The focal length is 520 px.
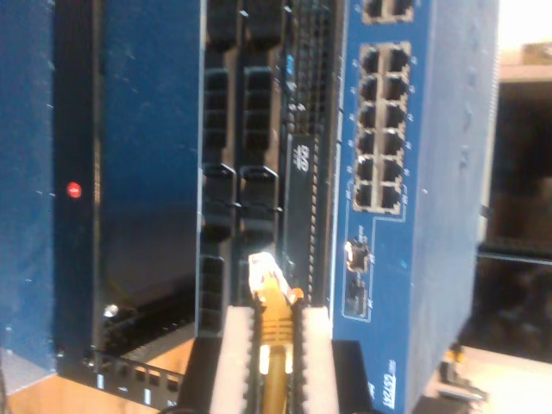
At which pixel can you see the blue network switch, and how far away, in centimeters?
(406, 172), 27.0 centimeters

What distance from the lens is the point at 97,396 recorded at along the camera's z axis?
42.4cm

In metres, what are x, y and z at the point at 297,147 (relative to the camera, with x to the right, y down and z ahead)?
(0.008, -0.031, 0.285)

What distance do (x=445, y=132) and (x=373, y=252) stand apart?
3.45 inches

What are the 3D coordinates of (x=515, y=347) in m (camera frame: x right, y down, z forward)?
(1.104, 0.676, 2.511)

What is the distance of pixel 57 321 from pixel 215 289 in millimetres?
156

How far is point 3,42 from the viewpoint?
0.347m

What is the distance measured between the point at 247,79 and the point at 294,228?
0.284 feet

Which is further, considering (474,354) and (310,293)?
(474,354)

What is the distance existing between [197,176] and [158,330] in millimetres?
204

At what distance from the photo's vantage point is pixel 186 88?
521 mm

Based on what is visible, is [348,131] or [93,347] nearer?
[348,131]

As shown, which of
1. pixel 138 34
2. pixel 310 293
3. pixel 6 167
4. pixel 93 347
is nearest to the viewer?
pixel 310 293

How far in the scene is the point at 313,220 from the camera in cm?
28.5

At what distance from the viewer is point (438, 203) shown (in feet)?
1.024

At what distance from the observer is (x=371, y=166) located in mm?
279

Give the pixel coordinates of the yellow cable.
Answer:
(273, 345)

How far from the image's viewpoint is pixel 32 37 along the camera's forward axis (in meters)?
0.365

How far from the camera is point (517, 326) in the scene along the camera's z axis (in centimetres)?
249.3
